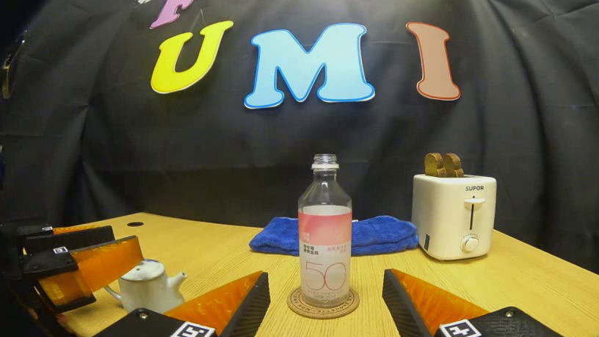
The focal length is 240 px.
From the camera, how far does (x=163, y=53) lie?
0.667 metres

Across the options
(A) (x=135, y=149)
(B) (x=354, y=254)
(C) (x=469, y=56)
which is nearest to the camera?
(B) (x=354, y=254)

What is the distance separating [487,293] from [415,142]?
428mm

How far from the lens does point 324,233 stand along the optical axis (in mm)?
211

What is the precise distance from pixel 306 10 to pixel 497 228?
92.6 centimetres

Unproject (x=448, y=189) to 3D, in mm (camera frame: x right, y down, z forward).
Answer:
(220, 34, 298)

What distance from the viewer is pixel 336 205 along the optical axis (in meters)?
0.217

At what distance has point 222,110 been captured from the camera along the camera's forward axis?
0.613 meters

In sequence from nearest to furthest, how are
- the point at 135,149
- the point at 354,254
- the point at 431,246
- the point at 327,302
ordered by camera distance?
the point at 327,302 < the point at 431,246 < the point at 354,254 < the point at 135,149

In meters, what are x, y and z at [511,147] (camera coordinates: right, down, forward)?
(0.583, -0.075, 0.454)

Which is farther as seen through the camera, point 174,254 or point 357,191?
point 357,191

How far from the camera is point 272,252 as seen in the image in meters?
0.409

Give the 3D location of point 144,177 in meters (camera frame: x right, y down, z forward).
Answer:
(-0.529, 0.029, 0.671)

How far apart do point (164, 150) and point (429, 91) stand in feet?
2.611

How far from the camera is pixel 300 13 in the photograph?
1.894ft

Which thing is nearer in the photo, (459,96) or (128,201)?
(459,96)

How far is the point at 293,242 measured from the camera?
0.408 meters

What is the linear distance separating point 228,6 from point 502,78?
3.171 ft

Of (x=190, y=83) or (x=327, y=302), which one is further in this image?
(x=190, y=83)

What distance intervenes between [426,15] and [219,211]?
927 mm

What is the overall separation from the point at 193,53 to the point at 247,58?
0.772ft

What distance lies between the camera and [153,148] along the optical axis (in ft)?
2.182

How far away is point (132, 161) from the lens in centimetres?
64.0
